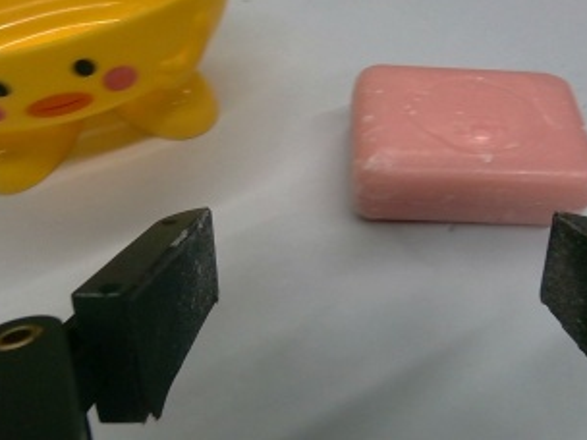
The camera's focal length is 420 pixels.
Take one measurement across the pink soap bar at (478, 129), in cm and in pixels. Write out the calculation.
Physical span ~ 5.3 cm
Edges: (475, 220), (480, 70)
Apparent span = sqrt((480 - 475)**2 + (220 - 70)**2) = 150 px
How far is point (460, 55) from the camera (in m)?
0.196
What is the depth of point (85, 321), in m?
0.061
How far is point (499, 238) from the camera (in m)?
0.145
